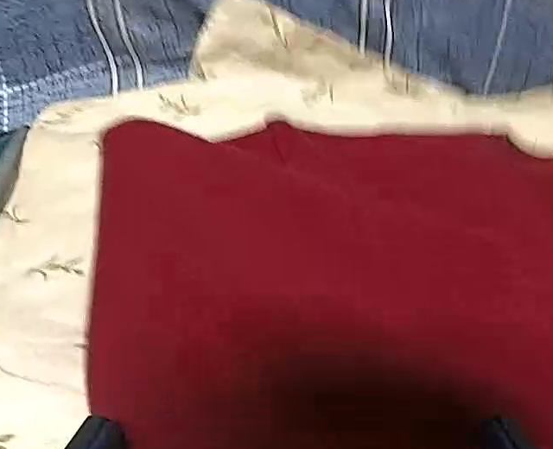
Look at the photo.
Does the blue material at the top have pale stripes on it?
Yes, it has pale stripes.
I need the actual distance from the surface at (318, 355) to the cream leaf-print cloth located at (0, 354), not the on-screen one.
10.3 centimeters.
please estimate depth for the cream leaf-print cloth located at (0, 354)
15.1 centimeters.
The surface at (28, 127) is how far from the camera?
26.2 centimeters.
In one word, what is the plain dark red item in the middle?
Cloth
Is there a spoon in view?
No, there is no spoon in view.
